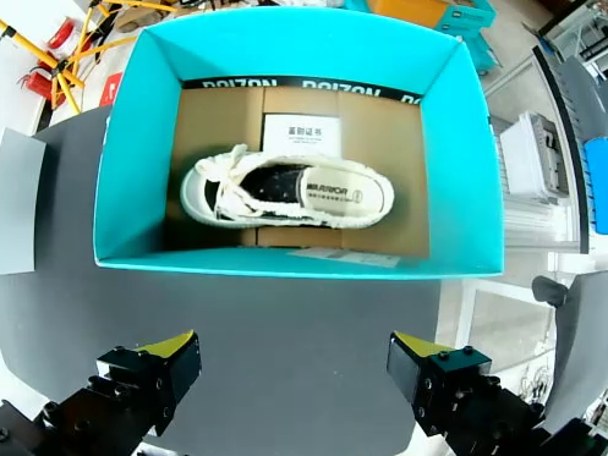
Straight-line distance, the white card at 301,132 to the surface at 277,235: 0.152 meters.
The range from the camera to the white card at 301,132 is 0.356 meters.
Weighing the surface at 359,69 against the surface at 476,193 for camera distance, the nearer is the surface at 476,193.
The distance between the lens and the surface at 277,235 is 0.345 meters.
As far as I can tell, the surface at 357,132 is 0.357 meters from the camera.
